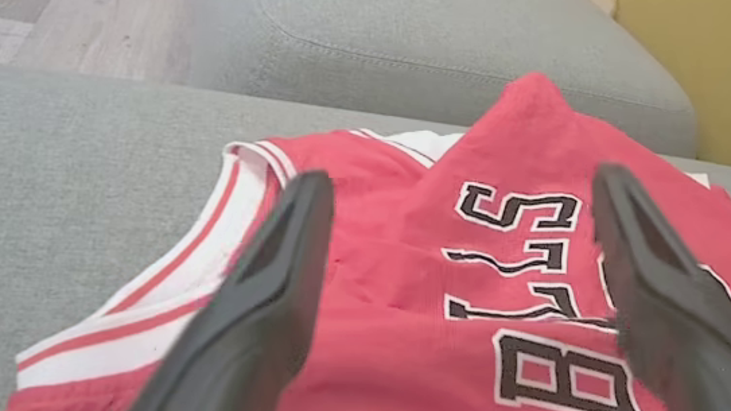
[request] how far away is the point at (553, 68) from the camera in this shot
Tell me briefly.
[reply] Relative to the camera, the point at (553, 68) sits at a depth of 26.6 in.
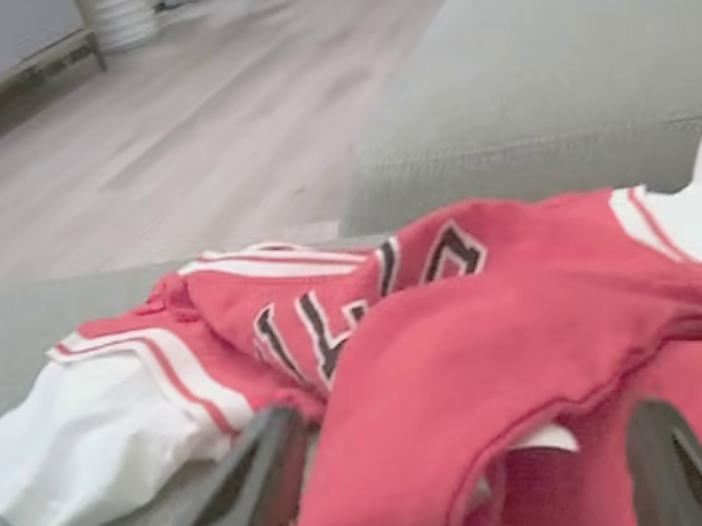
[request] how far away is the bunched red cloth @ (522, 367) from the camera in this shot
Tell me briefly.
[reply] Relative to the camera, the bunched red cloth @ (522, 367) sits at a depth of 6.8 in.
